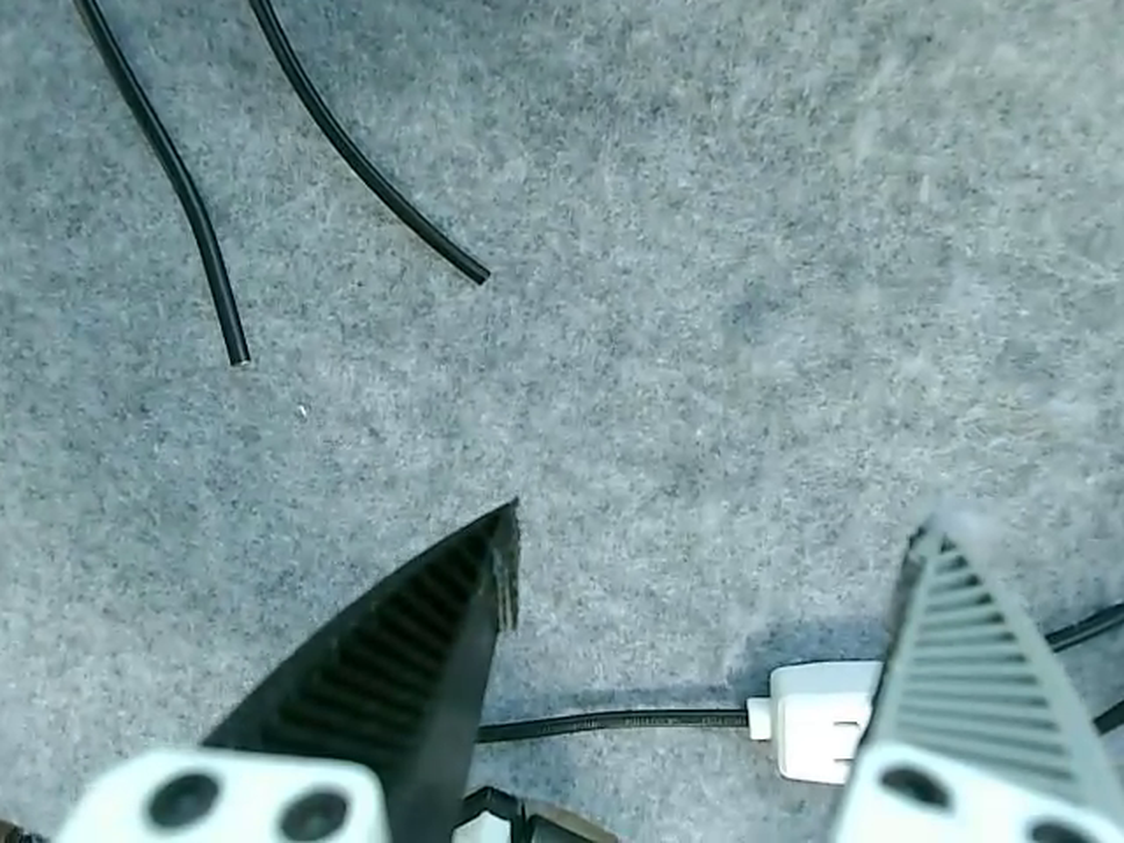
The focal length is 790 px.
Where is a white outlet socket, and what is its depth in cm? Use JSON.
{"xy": [815, 715], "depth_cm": 23.2}
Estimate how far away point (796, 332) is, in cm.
23.6
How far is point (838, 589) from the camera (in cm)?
24.1
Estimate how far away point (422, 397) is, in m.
0.266
